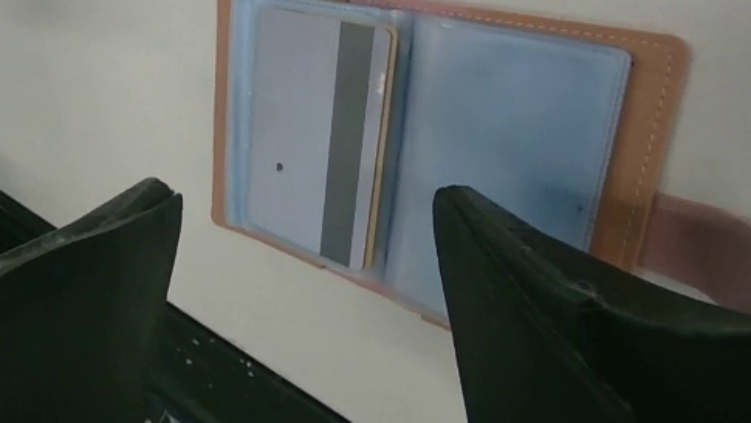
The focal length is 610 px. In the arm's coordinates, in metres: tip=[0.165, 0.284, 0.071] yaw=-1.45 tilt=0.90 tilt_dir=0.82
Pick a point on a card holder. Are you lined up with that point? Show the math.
Card holder: at (510, 107)
Where the gripper would land if lowered vertically: (424, 148)
Error right in the picture: about 0.027 m
Error up in the picture: about 0.017 m
Picture right, in the arm's axes = (cos(yaw), sin(yaw)) = (cos(-1.45), sin(-1.45)) = (0.121, -0.993)
Picture up, in the arm's axes = (-sin(yaw), cos(yaw)) = (0.993, 0.121)
Move = error right * picture right + error up * picture up = 0.027 * (0.121, -0.993) + 0.017 * (0.993, 0.121) = (0.020, -0.025) m
Target = tip + move = (0.165, 0.284) + (0.020, -0.025) = (0.185, 0.259) m
Distance to move = sqrt(0.020^2 + (-0.025)^2) = 0.032 m
Lined up (within 0.02 m)? 0.032 >= 0.02, so no
